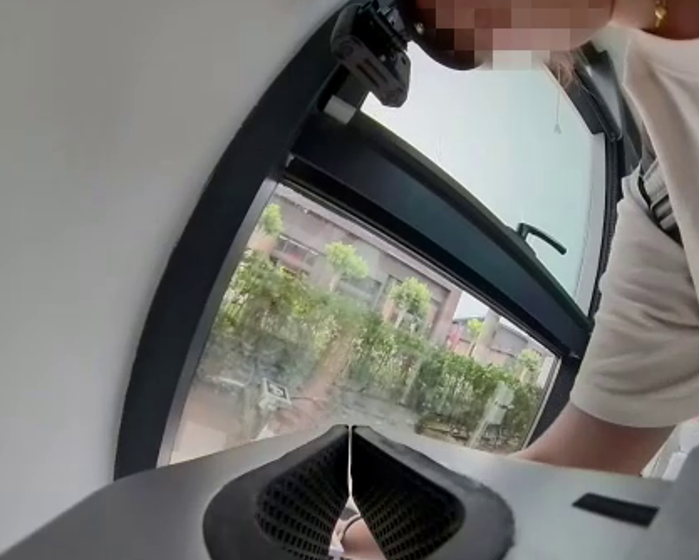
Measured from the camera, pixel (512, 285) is 0.422 meters away.
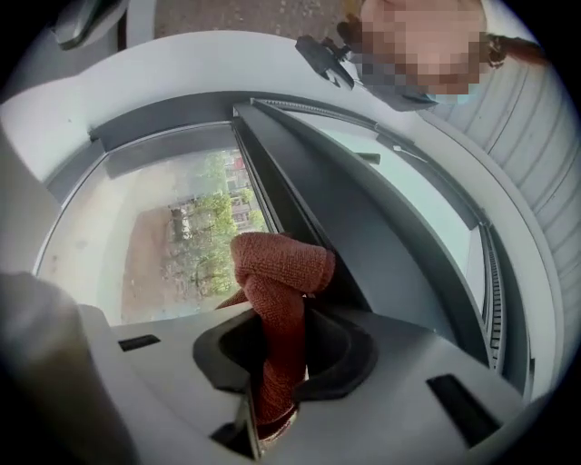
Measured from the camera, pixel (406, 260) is 0.090 meters away.
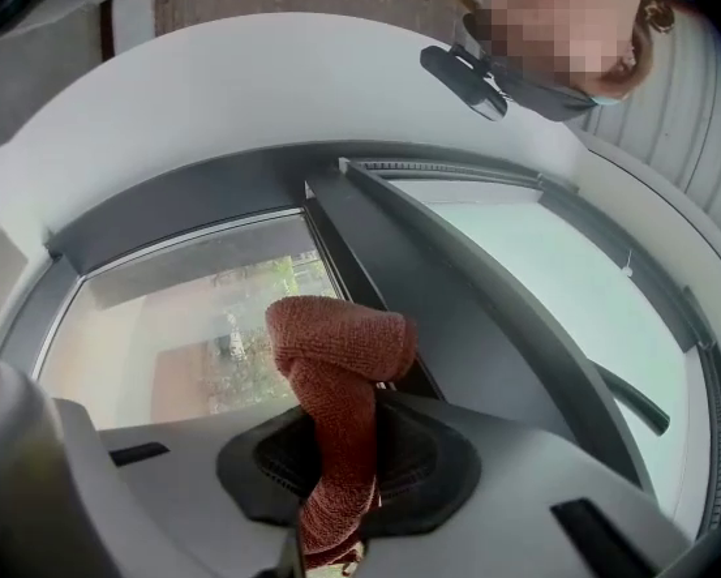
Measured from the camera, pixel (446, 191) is 0.426 meters away.
